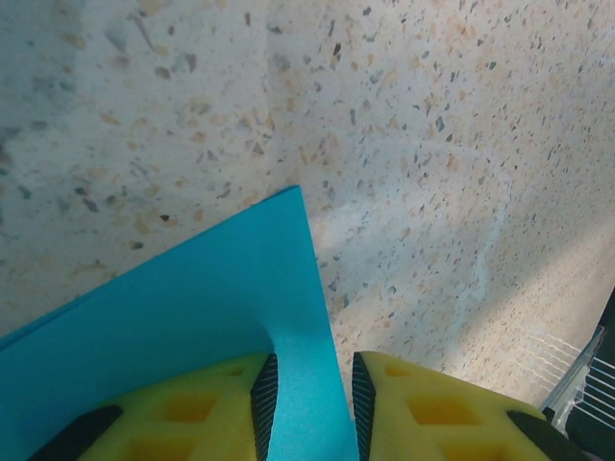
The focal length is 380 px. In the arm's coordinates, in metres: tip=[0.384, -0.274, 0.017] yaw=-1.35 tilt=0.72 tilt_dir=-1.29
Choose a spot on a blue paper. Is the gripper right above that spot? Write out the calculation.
Blue paper: at (235, 292)
Going straight down, the gripper lands at: (301, 357)
Offset right in the image ≈ -0.016 m
Offset up in the image ≈ 0.027 m
Image right, in the arm's axes = (cos(yaw), sin(yaw)) = (cos(-1.35), sin(-1.35)) = (0.219, -0.976)
Image up, in the arm's axes = (-sin(yaw), cos(yaw)) = (0.976, 0.219)
Move = offset right · image right + offset up · image up = -0.016 · (0.219, -0.976) + 0.027 · (0.976, 0.219) = (0.023, 0.022) m
New position = tip + move = (0.384, -0.274) + (0.023, 0.022) = (0.407, -0.252) m
Length of the move = √(0.023² + 0.022²) = 0.032 m
Lined up (within 0.02 m)? 0.032 ≥ 0.02, so no
